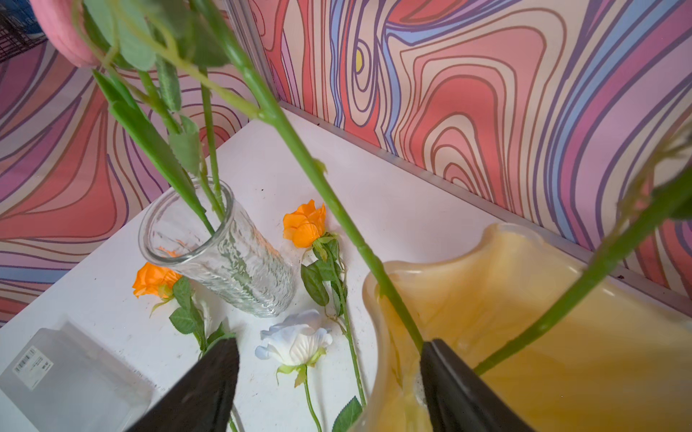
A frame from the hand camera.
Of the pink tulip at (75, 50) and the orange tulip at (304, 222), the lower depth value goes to the pink tulip.
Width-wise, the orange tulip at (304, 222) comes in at 62 mm.
